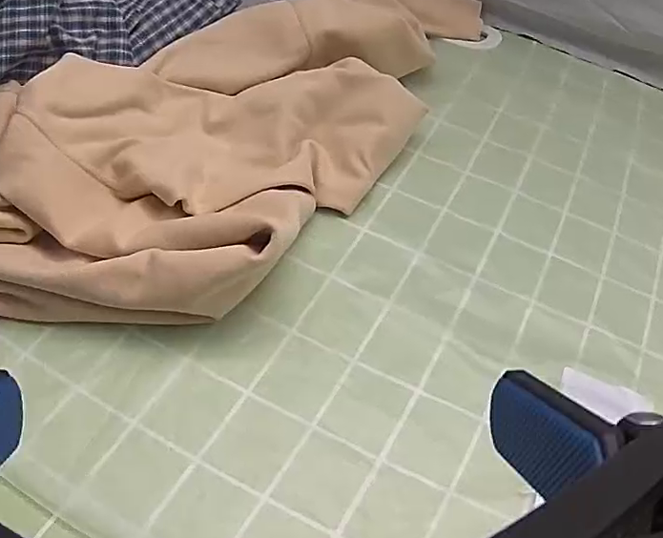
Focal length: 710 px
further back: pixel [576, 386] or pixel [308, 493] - pixel [576, 386]
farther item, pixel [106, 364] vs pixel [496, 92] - pixel [496, 92]
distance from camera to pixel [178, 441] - 335 millimeters
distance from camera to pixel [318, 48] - 504 millimeters
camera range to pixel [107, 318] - 370 millimeters
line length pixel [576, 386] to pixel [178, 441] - 214 millimeters
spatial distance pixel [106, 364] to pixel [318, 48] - 279 millimeters
